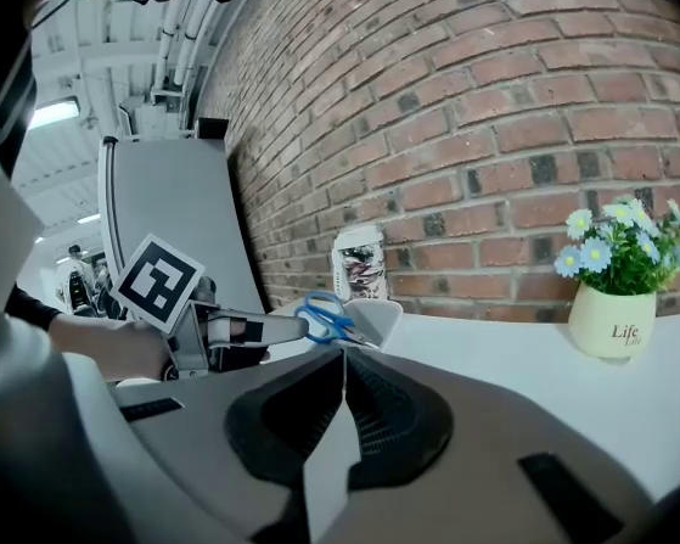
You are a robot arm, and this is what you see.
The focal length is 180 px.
Tell me the distance from the viewpoint to the scissors at pixel column 326, row 317. The scissors at pixel column 326, row 317 sits 24.1 centimeters from the camera.
Tell me the distance from the viewpoint to the spot at column 274, row 115. The spot at column 274, row 115 sits 46.6 centimeters from the camera.
Tell me the distance from the viewpoint to the spot at column 440, row 160. The spot at column 440, row 160 sits 24.4 centimeters from the camera.
Tell me the distance from the viewpoint to the spot at column 225, row 184. The spot at column 225, row 184 sits 67.7 centimeters from the camera.
Tell me the distance from the viewpoint to the spot at column 230, row 135. The spot at column 230, row 135 sits 72.3 centimeters from the camera.
Tell me the distance from the viewpoint to the spot at column 374, row 175. The spot at column 374, row 175 sits 33.4 centimeters from the camera.
